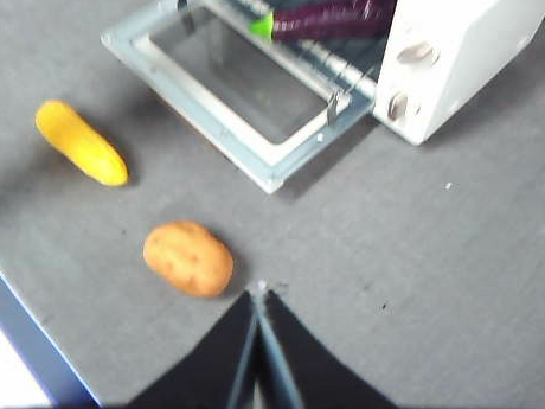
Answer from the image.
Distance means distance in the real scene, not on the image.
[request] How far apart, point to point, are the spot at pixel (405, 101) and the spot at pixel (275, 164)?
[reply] 5.7 inches.
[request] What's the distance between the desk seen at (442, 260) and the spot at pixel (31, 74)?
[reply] 21.0 inches.
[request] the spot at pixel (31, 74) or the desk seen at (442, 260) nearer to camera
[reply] The desk seen at (442, 260).
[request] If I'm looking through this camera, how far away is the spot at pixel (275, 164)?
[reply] 21.6 inches.
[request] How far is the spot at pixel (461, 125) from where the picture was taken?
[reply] 24.5 inches.
